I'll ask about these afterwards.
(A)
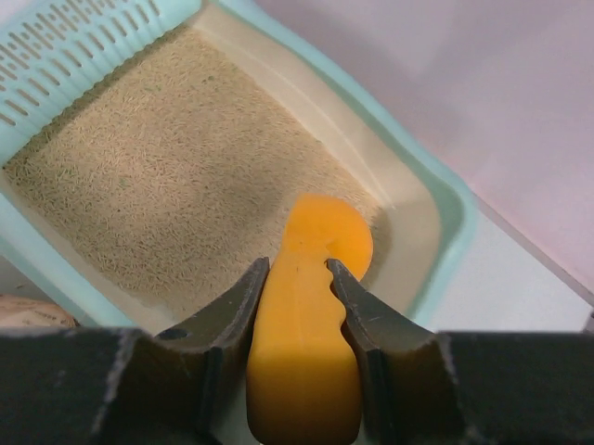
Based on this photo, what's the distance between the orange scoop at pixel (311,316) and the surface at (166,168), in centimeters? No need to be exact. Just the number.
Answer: 38
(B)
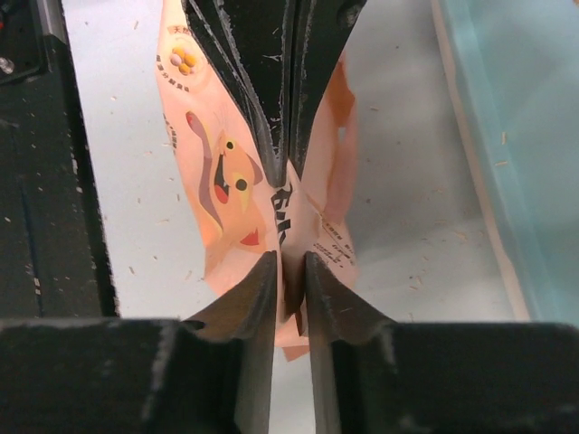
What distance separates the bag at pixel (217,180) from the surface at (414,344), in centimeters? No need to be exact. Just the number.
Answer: 21
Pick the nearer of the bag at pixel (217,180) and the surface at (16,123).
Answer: bag at pixel (217,180)
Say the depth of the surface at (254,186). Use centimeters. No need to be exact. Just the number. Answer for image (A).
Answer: 44
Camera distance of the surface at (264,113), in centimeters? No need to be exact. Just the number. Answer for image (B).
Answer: 12
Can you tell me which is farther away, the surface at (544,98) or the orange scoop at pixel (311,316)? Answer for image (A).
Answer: surface at (544,98)
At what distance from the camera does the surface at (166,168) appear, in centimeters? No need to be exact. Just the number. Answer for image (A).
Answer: 42
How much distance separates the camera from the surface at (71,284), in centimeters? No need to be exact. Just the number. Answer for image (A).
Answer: 26
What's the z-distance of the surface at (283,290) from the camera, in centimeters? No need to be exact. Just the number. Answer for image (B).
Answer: 14
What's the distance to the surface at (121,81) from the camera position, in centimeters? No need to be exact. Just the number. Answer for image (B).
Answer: 36
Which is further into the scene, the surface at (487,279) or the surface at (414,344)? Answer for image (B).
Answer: surface at (487,279)
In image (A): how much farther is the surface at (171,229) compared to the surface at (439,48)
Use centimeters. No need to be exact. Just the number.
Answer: 5
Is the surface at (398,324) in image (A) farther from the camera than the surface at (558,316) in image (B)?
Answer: no
